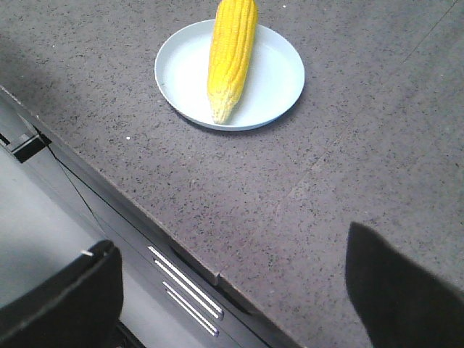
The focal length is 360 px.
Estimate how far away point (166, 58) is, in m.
0.45
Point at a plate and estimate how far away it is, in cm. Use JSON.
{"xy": [274, 83], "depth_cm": 45.3}
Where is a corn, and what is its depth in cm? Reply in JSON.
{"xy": [230, 48], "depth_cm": 41.1}
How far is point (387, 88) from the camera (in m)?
0.47
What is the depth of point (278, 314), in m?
0.32
